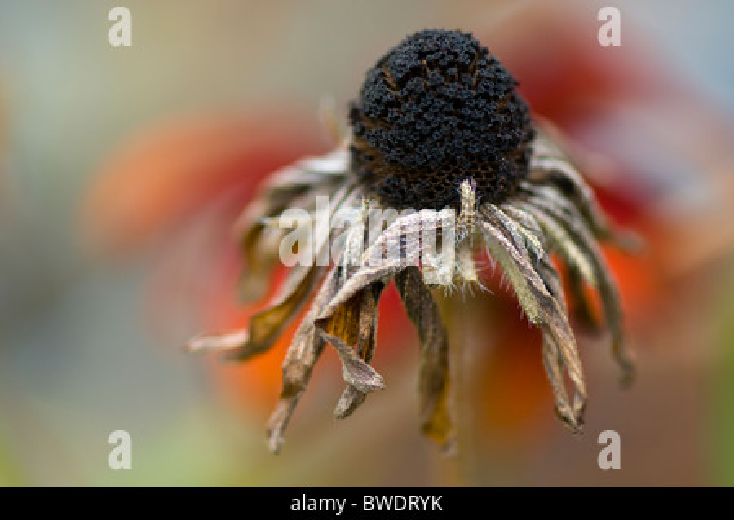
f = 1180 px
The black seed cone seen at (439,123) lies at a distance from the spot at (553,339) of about two centimetres.
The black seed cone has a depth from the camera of eleven centimetres.
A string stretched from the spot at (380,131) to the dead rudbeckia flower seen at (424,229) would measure one centimetre.
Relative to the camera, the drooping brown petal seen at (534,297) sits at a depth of eleven centimetres.
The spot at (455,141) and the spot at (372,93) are one centimetre apart.
